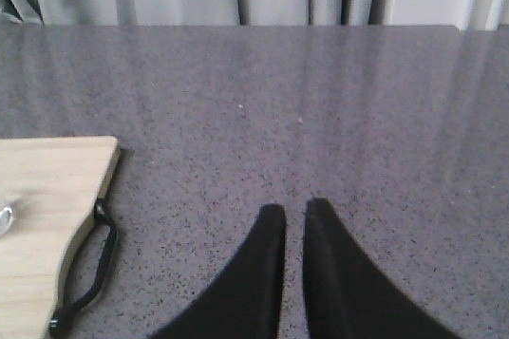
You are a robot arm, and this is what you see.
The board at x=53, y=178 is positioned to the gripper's left.
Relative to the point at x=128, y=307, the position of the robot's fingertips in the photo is higher.
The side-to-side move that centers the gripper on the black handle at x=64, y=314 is 0.145 m left.
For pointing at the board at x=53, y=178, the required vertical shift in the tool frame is down.
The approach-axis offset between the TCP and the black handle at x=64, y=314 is 0.132 m.
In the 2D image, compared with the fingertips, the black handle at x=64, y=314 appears lower.
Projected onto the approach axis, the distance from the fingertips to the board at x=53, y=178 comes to 0.248 m.
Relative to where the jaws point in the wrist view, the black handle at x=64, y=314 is 0.151 m down.
